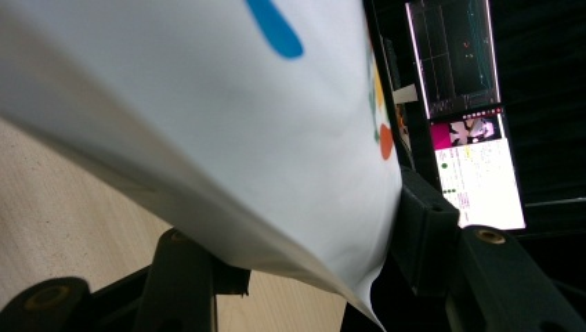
[request] Which lies at a shorter distance from the camera: the bag at (228, 139) or the surface at (355, 259)?
[reply] The bag at (228, 139)
[request] Which lies at a shorter distance from the camera: the surface at (422, 86) or the surface at (325, 173)?
[reply] The surface at (325, 173)
[request] Which lies at a shorter distance from the camera: the surface at (365, 257) or the surface at (412, 119)?
[reply] The surface at (365, 257)
[request] Can you tell how far the surface at (422, 267) is from the camera, in inches?
[reply] 3.0 inches
[request] What's the range from the camera to the surface at (467, 291), in inches?
[reply] 2.7 inches
[request] How far are the surface at (412, 119) and the bag at (228, 139) from each other, in inches?
[reply] 86.2 inches
